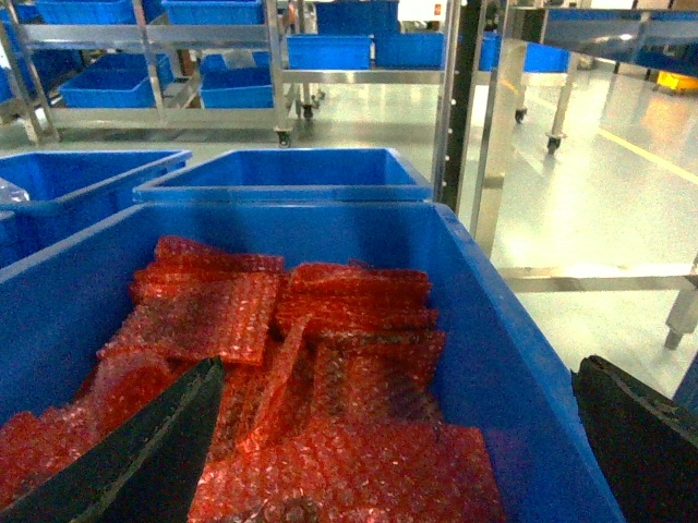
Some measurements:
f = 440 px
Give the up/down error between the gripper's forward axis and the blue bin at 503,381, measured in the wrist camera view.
Just 4 in down.
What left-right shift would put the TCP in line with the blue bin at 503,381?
Should be 3 in right.
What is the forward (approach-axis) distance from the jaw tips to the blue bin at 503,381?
About 4 in.
